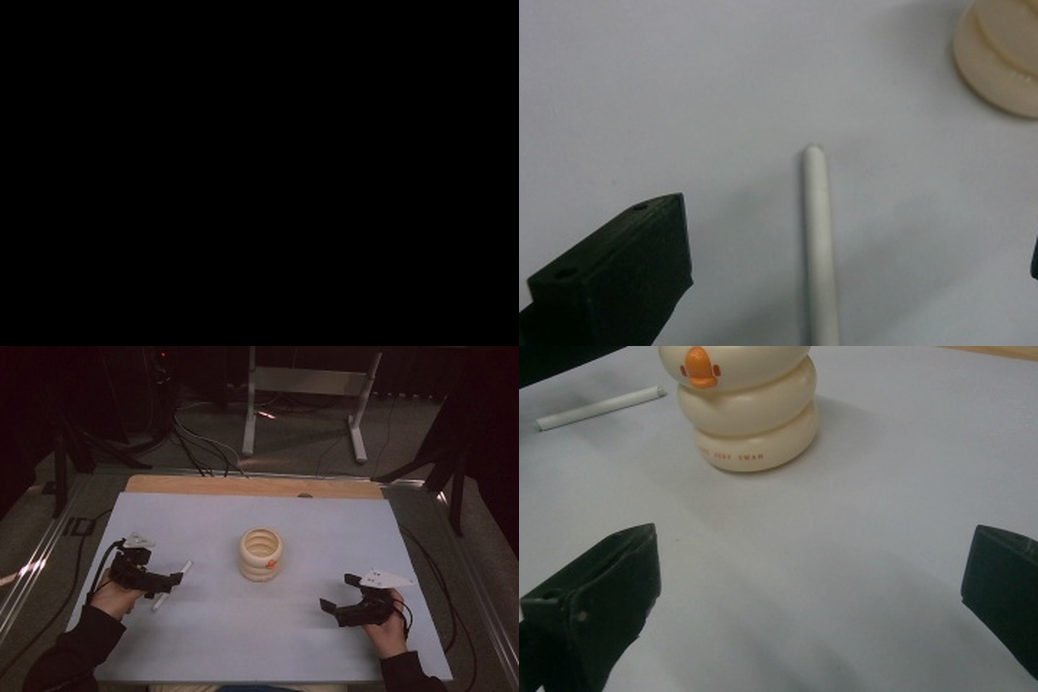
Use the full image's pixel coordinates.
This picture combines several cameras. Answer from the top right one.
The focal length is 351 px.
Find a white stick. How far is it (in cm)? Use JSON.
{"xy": [820, 267], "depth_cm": 17.1}
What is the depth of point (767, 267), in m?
0.175
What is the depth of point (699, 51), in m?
0.226
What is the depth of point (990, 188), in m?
0.209
